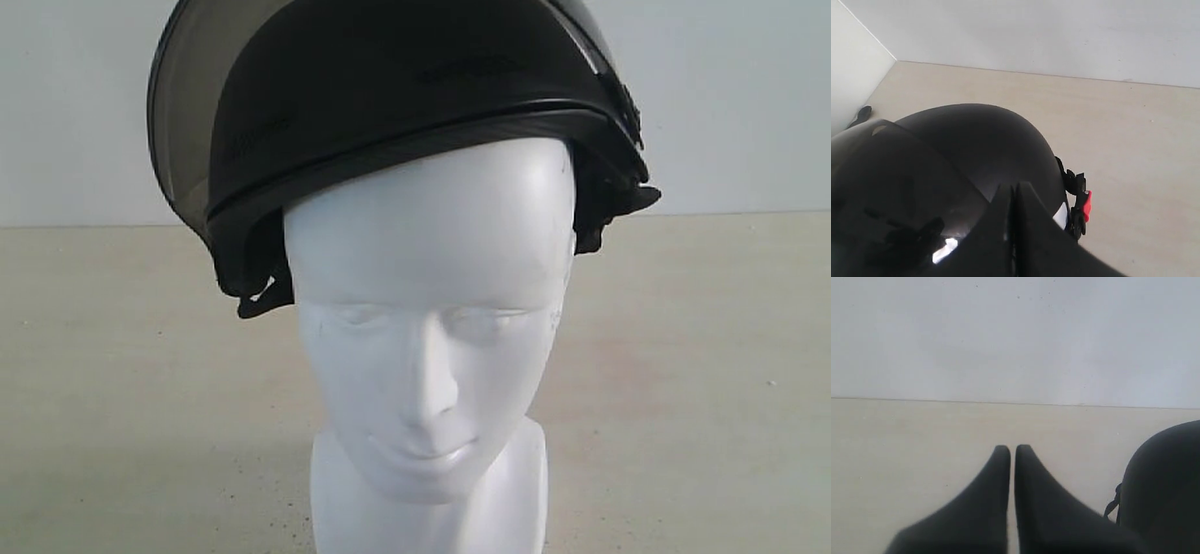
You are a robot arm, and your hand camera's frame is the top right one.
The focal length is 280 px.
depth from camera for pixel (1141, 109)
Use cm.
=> About 60.0 centimeters.
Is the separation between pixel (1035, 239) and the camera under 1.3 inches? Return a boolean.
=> False
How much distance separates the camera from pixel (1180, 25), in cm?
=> About 47.5 centimeters.
